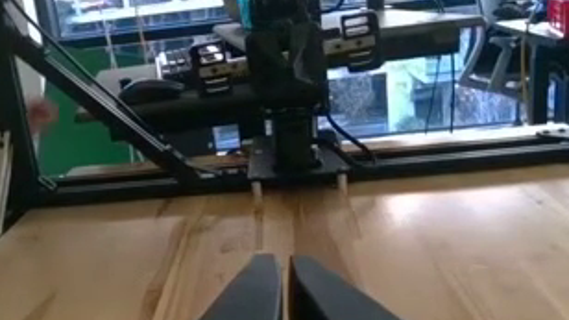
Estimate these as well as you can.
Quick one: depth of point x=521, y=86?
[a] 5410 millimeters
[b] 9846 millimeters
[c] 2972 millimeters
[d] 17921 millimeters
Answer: c
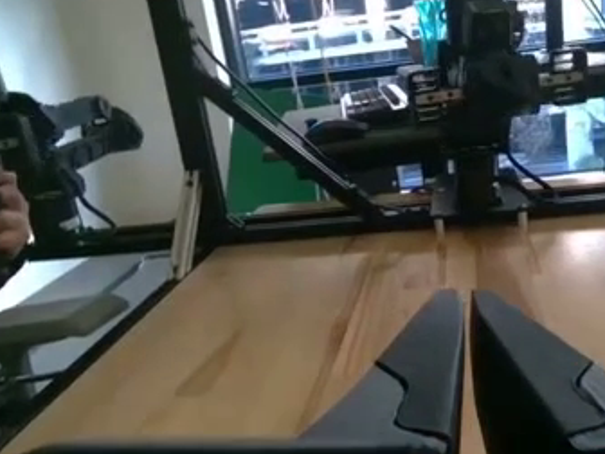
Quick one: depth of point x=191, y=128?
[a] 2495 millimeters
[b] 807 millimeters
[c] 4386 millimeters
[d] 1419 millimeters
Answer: b
